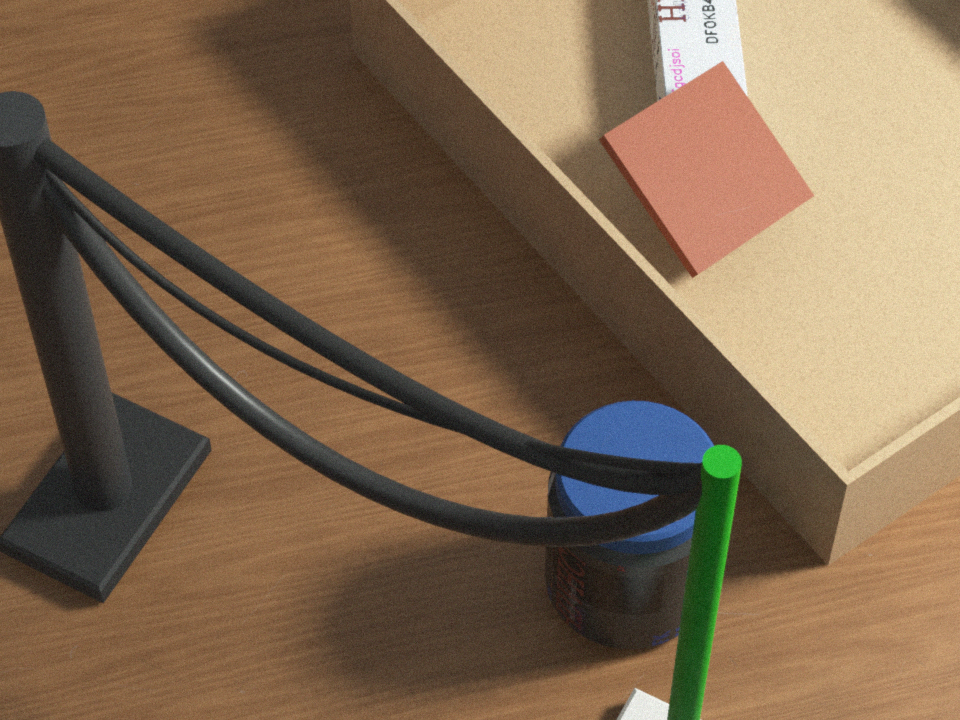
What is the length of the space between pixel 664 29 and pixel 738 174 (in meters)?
0.11

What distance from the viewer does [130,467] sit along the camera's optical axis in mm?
1187

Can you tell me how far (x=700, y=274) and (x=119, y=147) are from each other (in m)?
0.32

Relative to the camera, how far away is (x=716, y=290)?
1259 millimetres

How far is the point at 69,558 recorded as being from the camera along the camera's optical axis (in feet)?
3.80

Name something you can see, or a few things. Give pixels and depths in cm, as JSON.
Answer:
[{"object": "tile", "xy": [706, 168], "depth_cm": 123.8}]

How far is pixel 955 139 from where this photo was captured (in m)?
1.31

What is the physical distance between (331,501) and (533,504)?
9.8cm

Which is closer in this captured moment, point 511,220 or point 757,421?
point 757,421

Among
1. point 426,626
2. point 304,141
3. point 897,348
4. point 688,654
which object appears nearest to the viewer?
point 688,654

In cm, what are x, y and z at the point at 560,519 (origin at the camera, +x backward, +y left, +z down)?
(-98.0, -3.2, 6.4)

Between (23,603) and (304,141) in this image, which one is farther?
(304,141)

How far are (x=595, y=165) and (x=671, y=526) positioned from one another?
0.30 metres

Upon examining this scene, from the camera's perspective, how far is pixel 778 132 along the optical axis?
4.318 feet

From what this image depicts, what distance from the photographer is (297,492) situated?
1196 millimetres

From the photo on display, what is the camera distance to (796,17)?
4.467ft

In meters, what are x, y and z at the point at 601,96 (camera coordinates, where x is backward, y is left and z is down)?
(-1.331, -0.066, -0.143)

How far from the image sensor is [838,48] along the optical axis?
134.9 cm
